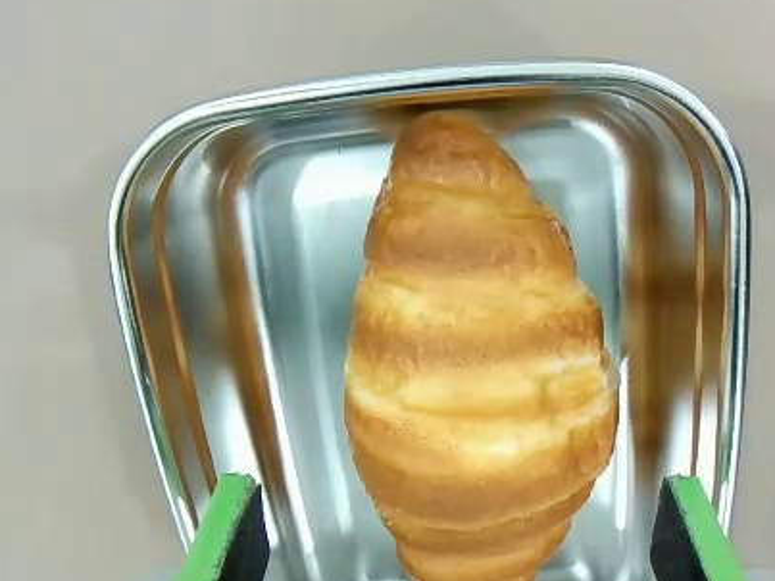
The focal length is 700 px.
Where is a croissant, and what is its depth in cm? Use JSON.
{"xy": [479, 378], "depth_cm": 14.8}
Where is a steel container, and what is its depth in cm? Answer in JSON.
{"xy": [160, 320], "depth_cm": 14.5}
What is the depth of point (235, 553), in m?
0.11
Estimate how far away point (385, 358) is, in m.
0.15
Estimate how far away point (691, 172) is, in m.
0.14
